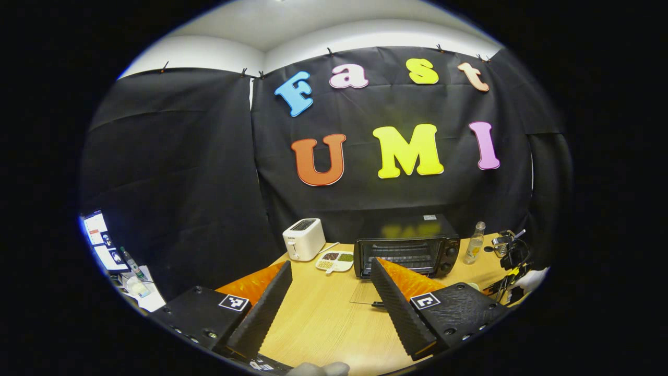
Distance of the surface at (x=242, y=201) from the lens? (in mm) Maybe 821 millimetres.
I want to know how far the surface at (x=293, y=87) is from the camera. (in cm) It's about 84.7 centimetres away.
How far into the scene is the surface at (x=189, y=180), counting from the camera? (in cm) The camera is 60.3 centimetres from the surface at (x=189, y=180).
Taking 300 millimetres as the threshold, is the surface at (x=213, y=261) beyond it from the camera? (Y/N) Y
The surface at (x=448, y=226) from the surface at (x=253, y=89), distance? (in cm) It comes to 139.2 centimetres.
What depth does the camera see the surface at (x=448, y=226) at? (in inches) Somewhere near 16.5 inches.
